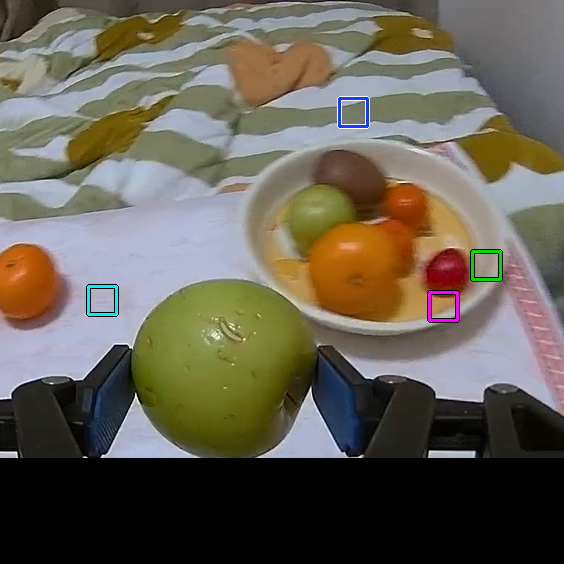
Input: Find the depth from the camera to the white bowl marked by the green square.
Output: 35.4 centimeters
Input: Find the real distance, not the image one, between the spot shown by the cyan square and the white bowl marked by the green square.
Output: 28.3 centimeters
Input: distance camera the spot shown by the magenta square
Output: 34.5 centimeters
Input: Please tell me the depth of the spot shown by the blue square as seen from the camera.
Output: 88.1 centimeters
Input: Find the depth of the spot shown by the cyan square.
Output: 36.4 centimeters
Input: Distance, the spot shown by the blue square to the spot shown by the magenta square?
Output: 59.3 centimeters
